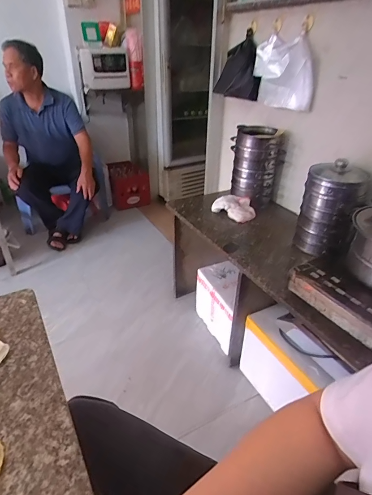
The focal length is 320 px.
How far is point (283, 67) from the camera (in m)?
1.174
